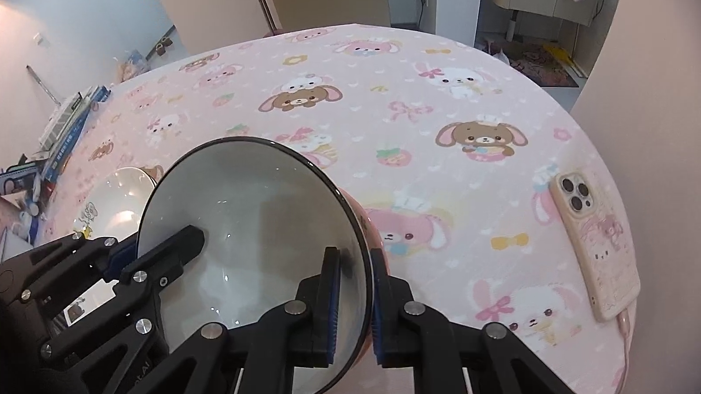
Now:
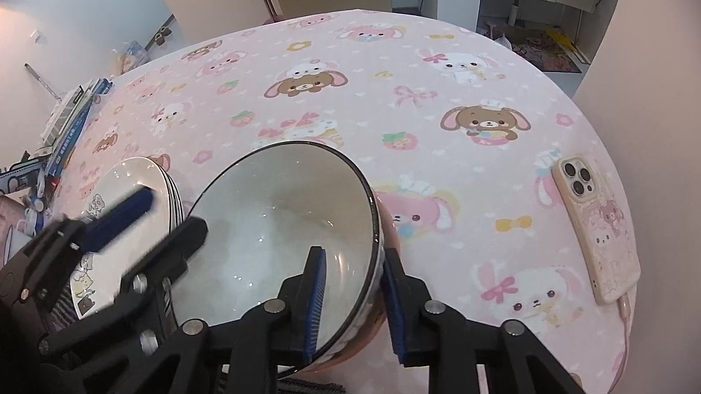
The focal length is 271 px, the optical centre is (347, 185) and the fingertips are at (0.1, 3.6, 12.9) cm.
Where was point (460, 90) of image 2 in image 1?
[456, 106]
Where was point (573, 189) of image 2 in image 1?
[571, 205]
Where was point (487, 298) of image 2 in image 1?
[482, 318]
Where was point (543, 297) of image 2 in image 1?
[540, 315]
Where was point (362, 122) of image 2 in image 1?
[357, 137]
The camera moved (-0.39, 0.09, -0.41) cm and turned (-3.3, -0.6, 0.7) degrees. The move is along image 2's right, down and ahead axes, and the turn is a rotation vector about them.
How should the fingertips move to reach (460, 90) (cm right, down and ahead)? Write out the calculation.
Same point in image 1: (456, 106)
Lens distortion: too large to triangulate
Depth by eye ≈ 26.2 cm
Right of the camera ≈ 12.2 cm
Down from the camera ≈ -10.3 cm
Offset = (right, down, depth) - fingertips = (12.2, -10.3, 26.2) - (0.1, 3.6, 12.9) = (12.1, -13.9, 13.3) cm
Is that point where the fingertips would close? no
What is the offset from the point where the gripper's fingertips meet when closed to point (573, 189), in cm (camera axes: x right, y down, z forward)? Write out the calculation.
Same point in image 1: (571, 205)
Lens distortion: too large to triangulate
Depth by eye ≈ 18.0 cm
Right of the camera ≈ 20.2 cm
Down from the camera ≈ 0.3 cm
Offset = (right, down, depth) - fingertips = (20.2, 0.3, 18.0) - (0.1, 3.6, 12.9) = (20.1, -3.3, 5.1) cm
Is that point where the fingertips would close? no
